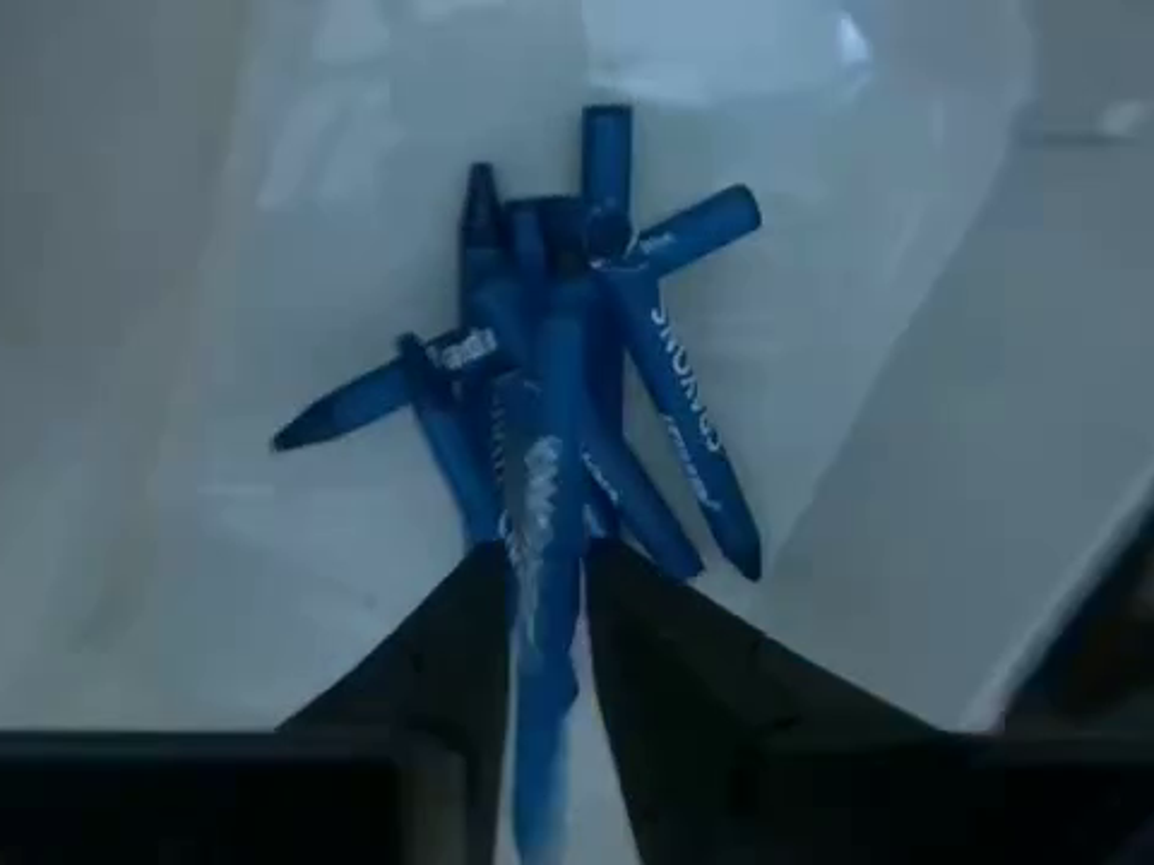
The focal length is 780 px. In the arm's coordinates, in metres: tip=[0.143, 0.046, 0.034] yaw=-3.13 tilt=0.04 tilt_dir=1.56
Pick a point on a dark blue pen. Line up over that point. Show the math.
Dark blue pen: pixel (534, 541)
Going straight down, the gripper lands at: (541, 548)
Offset right in the picture ≈ -0.001 m
Offset up in the picture ≈ 0.000 m
Picture right, in the arm's axes = (cos(yaw), sin(yaw)) = (cos(-3.13), sin(-3.13)) = (-1.000, -0.012)
Picture up, in the arm's axes = (-sin(yaw), cos(yaw)) = (0.012, -1.000)
Move = offset right · picture right + offset up · picture up = -0.001 · (-1.000, -0.012) + 0.000 · (0.012, -1.000) = (0.001, 0.000) m
New position = tip + move = (0.143, 0.046) + (0.001, 0.000) = (0.144, 0.046) m
Length of the move = √(0.001² + 0.000²) = 0.001 m
Lined up to begin with (within 0.02 m)? 0.001 < 0.02, so yes
